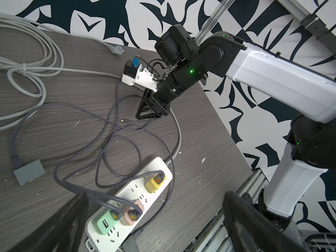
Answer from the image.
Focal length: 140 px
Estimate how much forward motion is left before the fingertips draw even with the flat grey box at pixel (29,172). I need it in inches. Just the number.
5.3
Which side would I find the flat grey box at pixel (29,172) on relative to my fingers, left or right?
left
